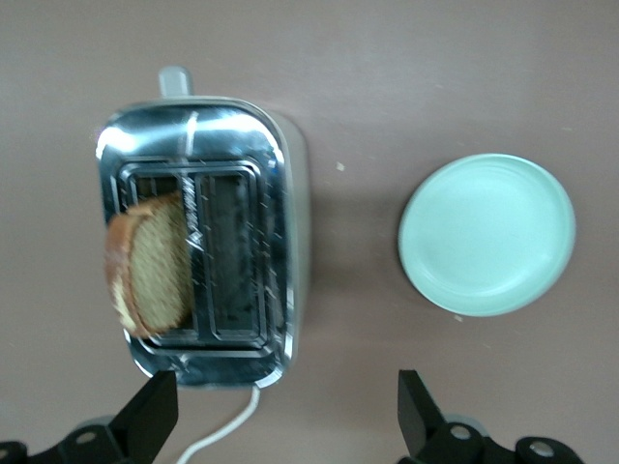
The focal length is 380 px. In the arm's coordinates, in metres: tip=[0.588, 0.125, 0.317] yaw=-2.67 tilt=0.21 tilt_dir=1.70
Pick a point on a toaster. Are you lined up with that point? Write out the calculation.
Toaster: pixel (224, 152)
Where the gripper would land: (322, 214)
Error right in the image ≈ -0.064 m
Error up in the image ≈ 0.089 m
Image right, in the arm's axes = (cos(yaw), sin(yaw)) = (cos(-2.67), sin(-2.67)) = (-0.891, -0.454)
Image up, in the arm's axes = (-sin(yaw), cos(yaw)) = (0.454, -0.891)
Move = error right · image right + error up · image up = -0.064 · (-0.891, -0.454) + 0.089 · (0.454, -0.891) = (0.097, -0.050) m
Goal = tip + move = (0.588, 0.125) + (0.097, -0.050) = (0.685, 0.075) m
Length of the move = √(0.097² + (-0.050)²) = 0.109 m
Lined up (within 0.02 m)? 0.109 ≥ 0.02, so no
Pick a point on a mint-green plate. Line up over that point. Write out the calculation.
Mint-green plate: pixel (488, 224)
Where the gripper would land: (322, 214)
Error right in the image ≈ 0.204 m
Error up in the image ≈ -0.012 m
Image right, in the arm's axes = (cos(yaw), sin(yaw)) = (cos(-2.67), sin(-2.67)) = (-0.891, -0.454)
Image up, in the arm's axes = (-sin(yaw), cos(yaw)) = (0.454, -0.891)
Move = error right · image right + error up · image up = 0.204 · (-0.891, -0.454) + (-0.012) · (0.454, -0.891) = (-0.187, -0.082) m
Goal = tip + move = (0.588, 0.125) + (-0.187, -0.082) = (0.401, 0.043) m
Length of the move = √((-0.187)² + (-0.082)²) = 0.204 m
Already lined up (within 0.02 m)? 0.204 ≥ 0.02, so no
